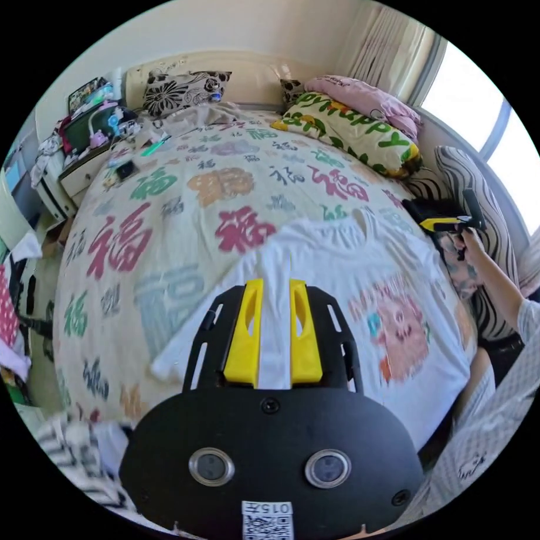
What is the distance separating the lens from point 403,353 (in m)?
0.239

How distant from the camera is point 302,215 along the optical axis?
367 millimetres

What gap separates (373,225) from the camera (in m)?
0.385

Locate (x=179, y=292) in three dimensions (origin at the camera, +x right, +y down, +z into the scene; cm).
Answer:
(-15.3, 3.6, 25.0)

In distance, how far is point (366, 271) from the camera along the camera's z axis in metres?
0.314

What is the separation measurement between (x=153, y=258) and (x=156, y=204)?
172mm

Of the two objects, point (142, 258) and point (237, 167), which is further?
point (237, 167)

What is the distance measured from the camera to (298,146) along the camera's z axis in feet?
1.952

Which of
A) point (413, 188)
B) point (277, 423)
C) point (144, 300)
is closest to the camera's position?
point (277, 423)

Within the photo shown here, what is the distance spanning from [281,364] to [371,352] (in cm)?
16.8

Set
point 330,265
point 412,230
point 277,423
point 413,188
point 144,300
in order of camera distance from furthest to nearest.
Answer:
point 413,188
point 412,230
point 330,265
point 144,300
point 277,423

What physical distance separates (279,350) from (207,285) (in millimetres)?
154

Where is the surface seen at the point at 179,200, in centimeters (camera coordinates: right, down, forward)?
(-22.7, -17.3, 35.3)

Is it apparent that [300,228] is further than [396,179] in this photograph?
No

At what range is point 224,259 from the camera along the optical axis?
0.951ft

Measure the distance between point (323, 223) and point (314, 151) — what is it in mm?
478

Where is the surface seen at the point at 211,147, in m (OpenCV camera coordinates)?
(-0.234, -0.483, 0.520)

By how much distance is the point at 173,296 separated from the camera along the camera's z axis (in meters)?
0.246

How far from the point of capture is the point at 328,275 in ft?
0.975

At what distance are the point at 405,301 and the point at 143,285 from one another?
1.792 ft

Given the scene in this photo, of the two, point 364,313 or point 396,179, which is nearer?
point 364,313

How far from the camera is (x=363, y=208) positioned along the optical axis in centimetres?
42.5

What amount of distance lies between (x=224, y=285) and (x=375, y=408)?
255 mm
